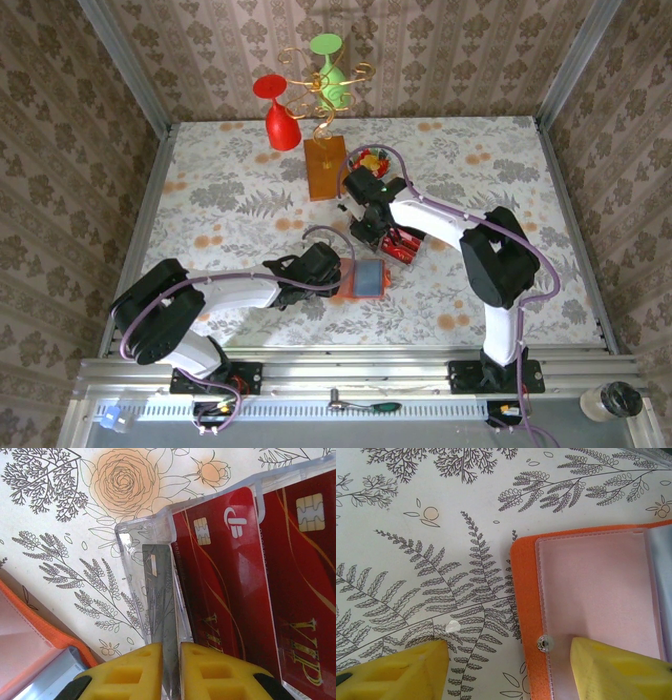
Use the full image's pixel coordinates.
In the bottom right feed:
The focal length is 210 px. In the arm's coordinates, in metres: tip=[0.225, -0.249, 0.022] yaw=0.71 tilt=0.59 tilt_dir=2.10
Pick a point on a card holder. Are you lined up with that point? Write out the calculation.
Card holder: at (525, 584)
Spot straight below the gripper: (507, 645)
Gap right in the image ≈ 0.007 m
Gap up in the image ≈ 0.030 m
Image right, in the arm's axes = (cos(yaw), sin(yaw)) = (cos(0.71), sin(0.71)) = (0.758, 0.652)
Image up, in the arm's axes = (-sin(yaw), cos(yaw)) = (-0.652, 0.758)
Move = gap right * image right + gap up * image up = 0.007 * (0.758, 0.652) + 0.030 * (-0.652, 0.758) = (-0.014, 0.027) m
New position = tip + move = (0.225, -0.249) + (-0.014, 0.027) = (0.211, -0.222) m
Distance to move = sqrt((-0.014)^2 + 0.027^2) = 0.030 m
Lined up (within 0.02 m)? 0.030 >= 0.02, so no
